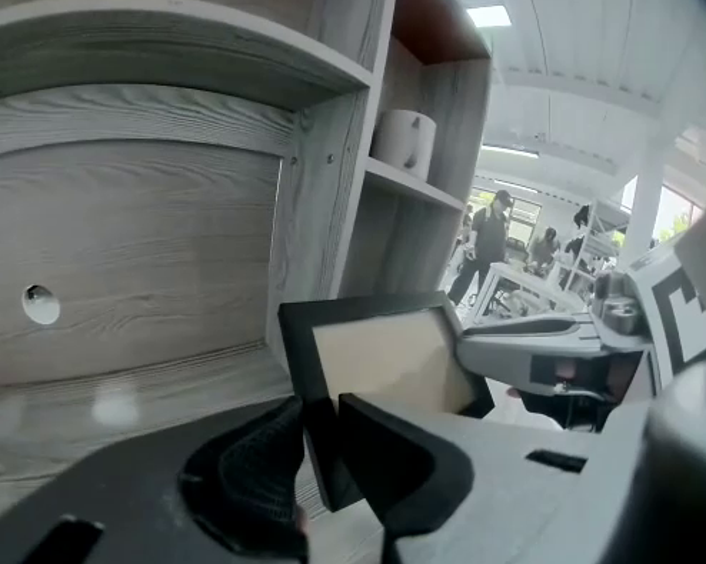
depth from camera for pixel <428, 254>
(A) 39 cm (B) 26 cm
A
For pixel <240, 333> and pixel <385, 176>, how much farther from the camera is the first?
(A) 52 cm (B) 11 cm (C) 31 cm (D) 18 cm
B
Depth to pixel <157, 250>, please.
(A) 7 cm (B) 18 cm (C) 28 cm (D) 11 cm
B
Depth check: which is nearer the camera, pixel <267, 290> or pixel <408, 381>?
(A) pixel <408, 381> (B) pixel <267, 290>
A
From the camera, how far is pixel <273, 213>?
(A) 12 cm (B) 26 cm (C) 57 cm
B
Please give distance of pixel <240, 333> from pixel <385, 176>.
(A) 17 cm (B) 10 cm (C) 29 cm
C
